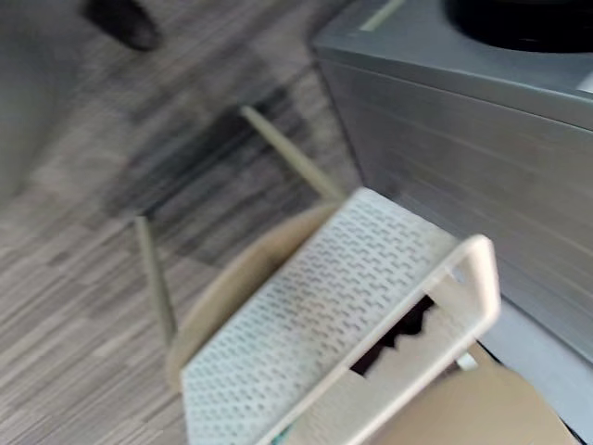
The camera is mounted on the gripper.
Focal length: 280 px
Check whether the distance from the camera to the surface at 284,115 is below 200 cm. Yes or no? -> Yes
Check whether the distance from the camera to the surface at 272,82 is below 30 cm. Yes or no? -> No
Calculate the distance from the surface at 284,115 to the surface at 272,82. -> Approx. 8.4 cm
